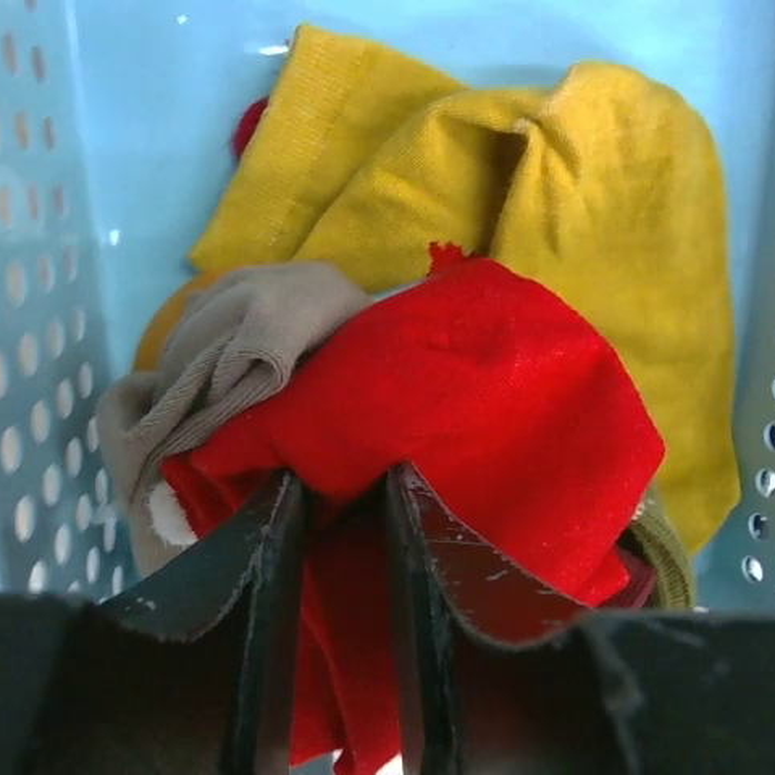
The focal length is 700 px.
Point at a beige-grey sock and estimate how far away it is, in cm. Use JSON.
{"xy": [233, 346], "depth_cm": 14.6}
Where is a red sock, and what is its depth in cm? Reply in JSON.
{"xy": [491, 406], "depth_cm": 14.5}
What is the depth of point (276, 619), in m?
0.104
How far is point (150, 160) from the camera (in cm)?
18.4
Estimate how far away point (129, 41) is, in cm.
17.5
